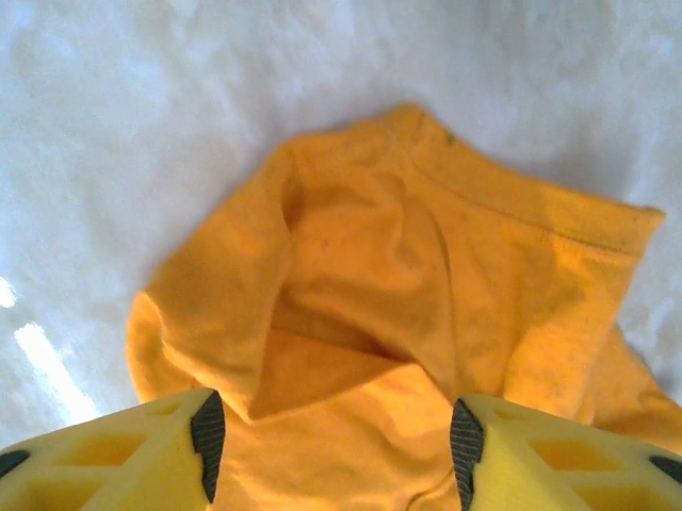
From where the picture was taken, point (110, 124) is about 0.147 m away.
Of point (296, 97) and point (570, 382), the one in front from the camera's view is point (296, 97).
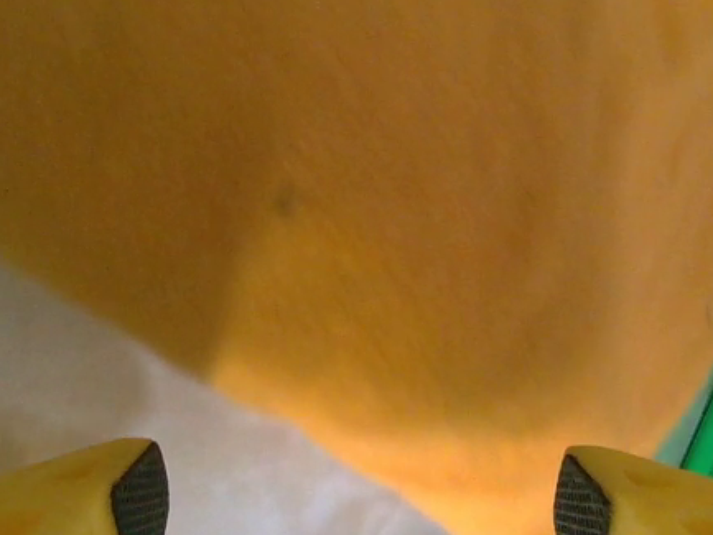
From where the picture was taken, point (129, 183) is about 0.085 m away.
Of point (364, 377) and point (335, 27), the one in front from the camera's view is point (335, 27).
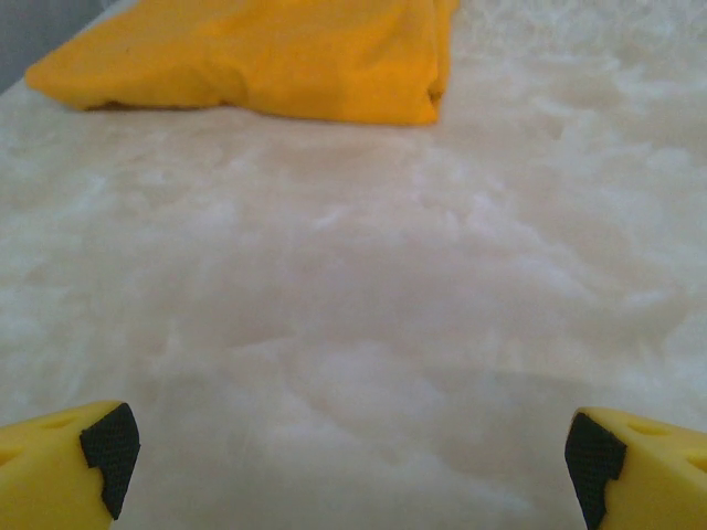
From where the picture was taken, point (170, 310) is about 0.156 m away.
Of point (209, 208) and point (56, 135), the one in front from the camera's view is point (209, 208).
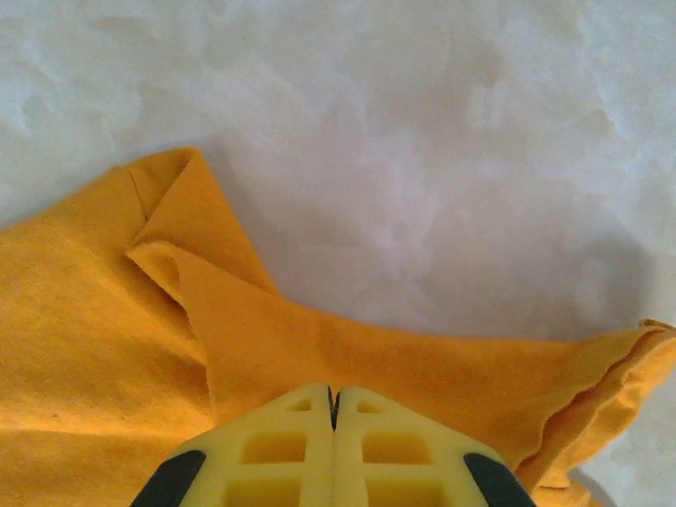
From where the picture was taken, point (389, 37) is about 0.133 m away.
